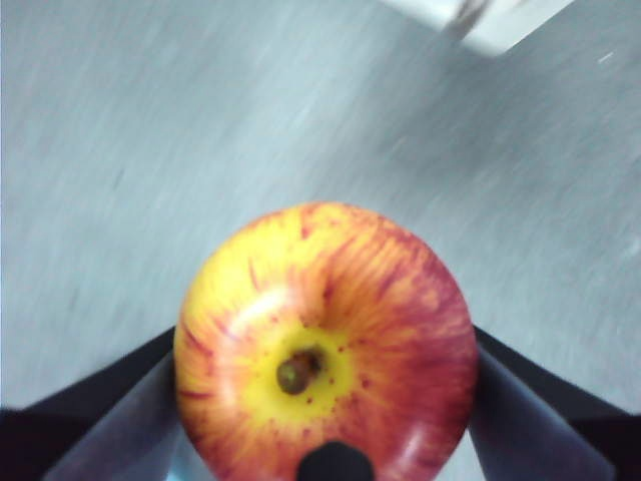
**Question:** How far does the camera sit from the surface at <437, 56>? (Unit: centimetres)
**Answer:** 25.7 centimeters

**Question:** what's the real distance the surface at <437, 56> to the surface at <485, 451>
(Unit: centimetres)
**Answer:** 21.7 centimeters

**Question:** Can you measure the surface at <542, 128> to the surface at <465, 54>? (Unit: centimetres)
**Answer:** 6.3 centimeters

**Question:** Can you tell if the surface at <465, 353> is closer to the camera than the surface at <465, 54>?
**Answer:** yes

